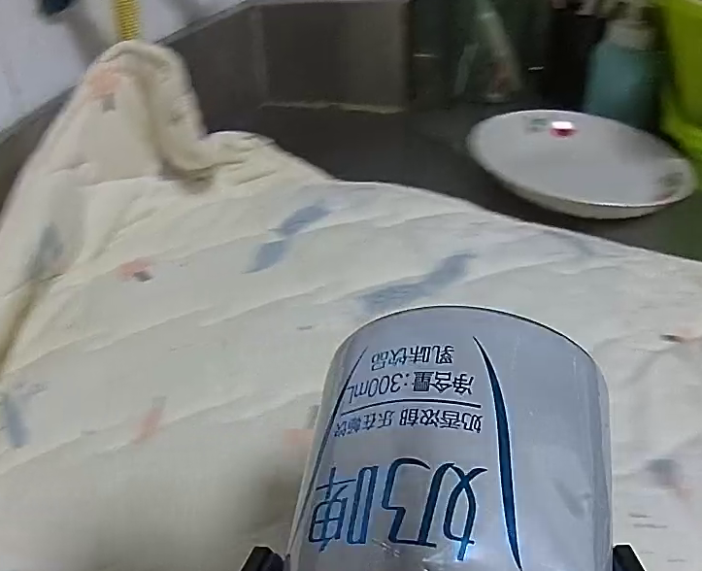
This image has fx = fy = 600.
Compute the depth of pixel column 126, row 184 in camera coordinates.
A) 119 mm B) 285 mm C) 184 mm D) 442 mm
D) 442 mm
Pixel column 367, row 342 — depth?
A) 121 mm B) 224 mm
A) 121 mm
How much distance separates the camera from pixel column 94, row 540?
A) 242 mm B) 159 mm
A) 242 mm
